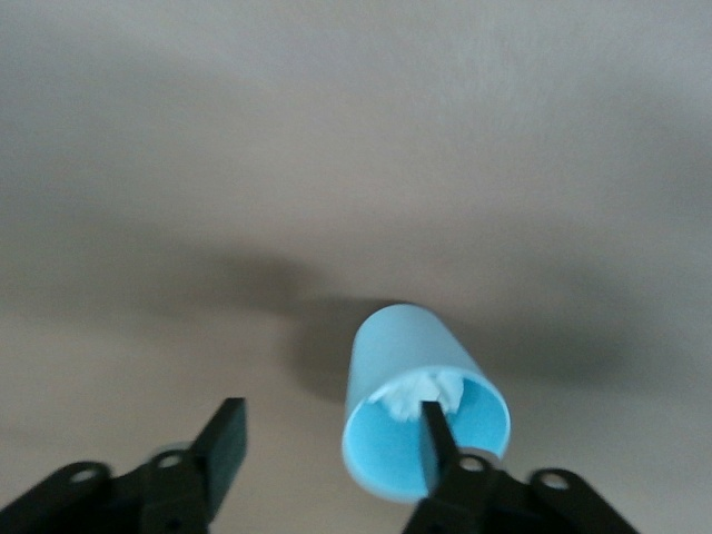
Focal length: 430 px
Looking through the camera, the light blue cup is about 19 cm away.
